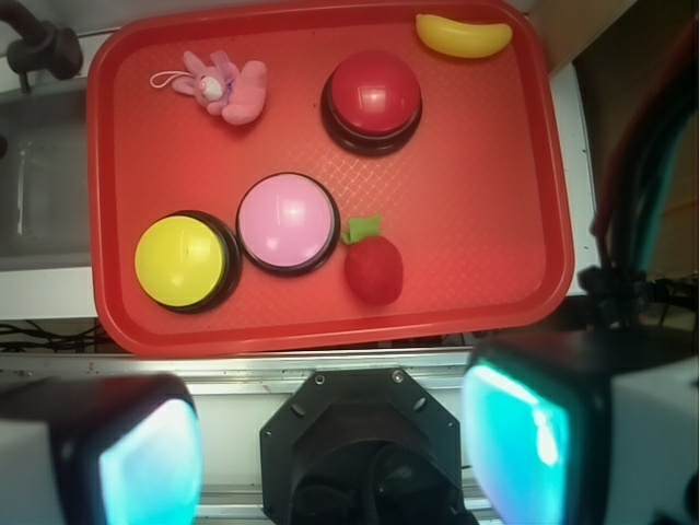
Prompt: The pink button seen at [287, 222] is how far from the camera? Answer in a sentence.
Response: Measured from the camera, the pink button seen at [287, 222] is 11.0 inches away.

Prompt: Estimate depth: the spot at pixel [485, 269]. Answer in a sentence.
Response: The distance between the lens and the spot at pixel [485, 269] is 12.2 inches.

Prompt: Could you estimate how far the spot at pixel [117, 278] is from the camera? Answer in a sentence.
Response: The camera is separated from the spot at pixel [117, 278] by 11.7 inches.

Prompt: Quick one: depth of the spot at pixel [525, 120]? Answer in a sentence.
Response: The z-distance from the camera to the spot at pixel [525, 120] is 12.6 inches.

Prompt: How far from the pink button seen at [287, 222] is the spot at pixel [485, 269]? Answer in a sentence.
Response: The straight-line distance between the spot at pixel [485, 269] and the pink button seen at [287, 222] is 6.8 inches.

